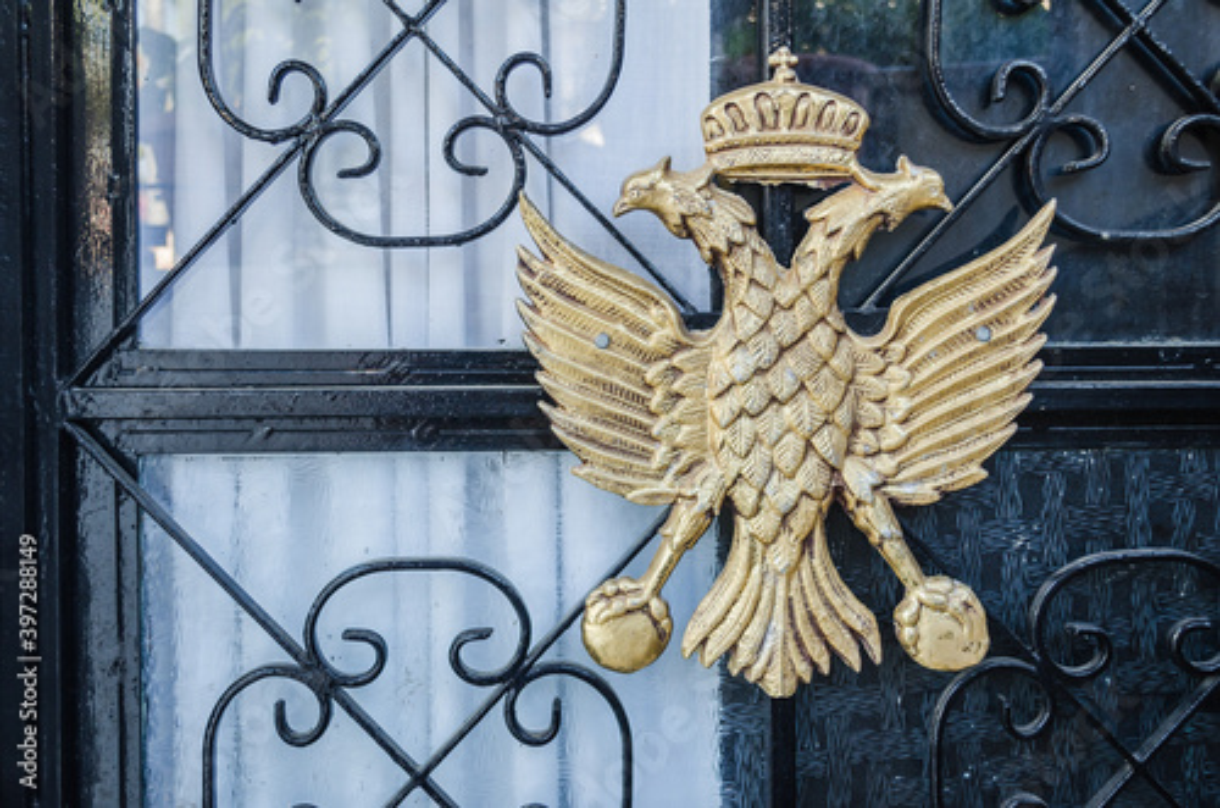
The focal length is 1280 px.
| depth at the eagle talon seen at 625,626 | 80.8 cm |
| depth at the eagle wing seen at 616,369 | 81.4 cm |
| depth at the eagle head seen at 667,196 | 79.2 cm |
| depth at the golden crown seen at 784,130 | 79.0 cm |
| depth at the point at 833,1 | 92.5 cm |
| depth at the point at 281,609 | 90.0 cm |
